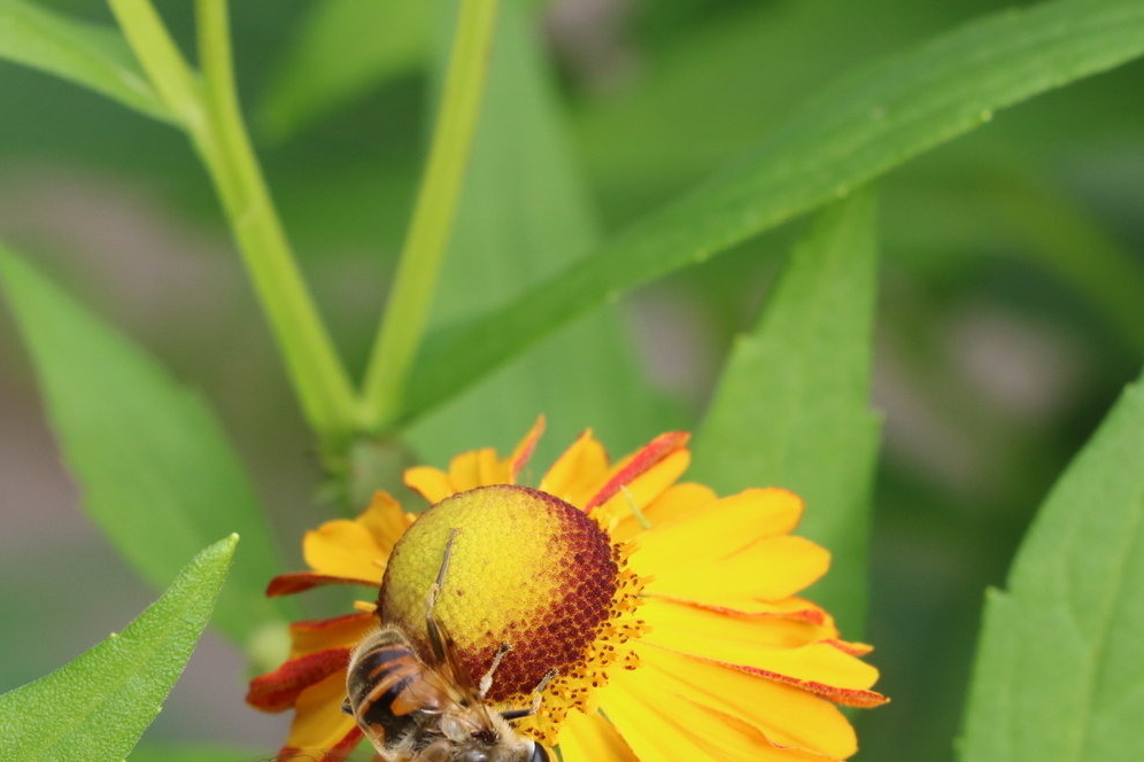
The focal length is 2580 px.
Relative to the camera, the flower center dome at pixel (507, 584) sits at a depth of 155 mm.
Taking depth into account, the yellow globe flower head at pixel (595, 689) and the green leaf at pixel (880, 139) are 42 mm apart.
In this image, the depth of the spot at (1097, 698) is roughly 170 mm.
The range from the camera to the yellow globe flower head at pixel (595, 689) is 160 mm.
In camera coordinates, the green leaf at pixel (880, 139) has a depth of 171 mm.
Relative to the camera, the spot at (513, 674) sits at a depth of 160 mm.
